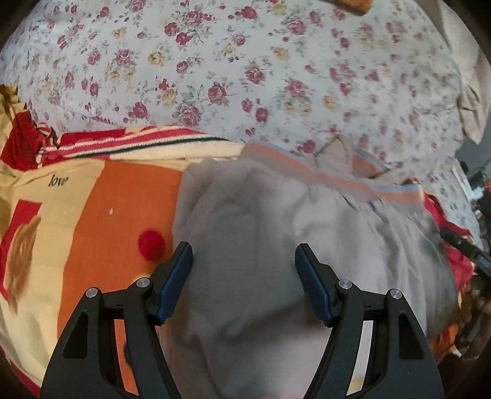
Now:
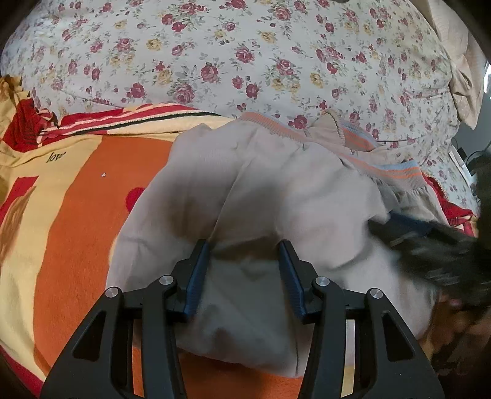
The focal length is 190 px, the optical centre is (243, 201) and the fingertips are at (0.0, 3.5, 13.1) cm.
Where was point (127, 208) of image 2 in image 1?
[141, 254]
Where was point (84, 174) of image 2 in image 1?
[91, 206]
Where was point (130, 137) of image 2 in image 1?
[135, 163]
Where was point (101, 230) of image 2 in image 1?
[117, 275]
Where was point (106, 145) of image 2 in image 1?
[110, 172]
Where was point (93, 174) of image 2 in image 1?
[100, 206]
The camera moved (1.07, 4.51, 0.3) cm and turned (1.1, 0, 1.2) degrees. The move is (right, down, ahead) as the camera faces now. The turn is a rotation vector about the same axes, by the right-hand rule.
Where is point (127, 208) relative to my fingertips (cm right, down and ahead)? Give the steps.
Same point in image 1: (141, 254)
Lens distortion: too large to triangulate
Depth by eye ≈ 14.7 cm
Right of the camera ≈ -10.4 cm
Down from the camera ≈ 0.7 cm
Offset = (right, down, depth) - fingertips = (-10.4, 0.7, 14.7) - (0.0, 3.5, 13.1) = (-10.4, -2.8, 1.6) cm
Between the fingers? no
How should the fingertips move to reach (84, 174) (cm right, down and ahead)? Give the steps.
Same point in image 1: (91, 206)
Lens distortion: too large to triangulate
Depth by eye ≈ 15.7 cm
Right of the camera ≈ -17.9 cm
Down from the camera ≈ -3.0 cm
Offset = (right, down, depth) - fingertips = (-17.9, -3.0, 15.7) - (0.0, 3.5, 13.1) = (-17.9, -6.5, 2.6) cm
Between the fingers? no
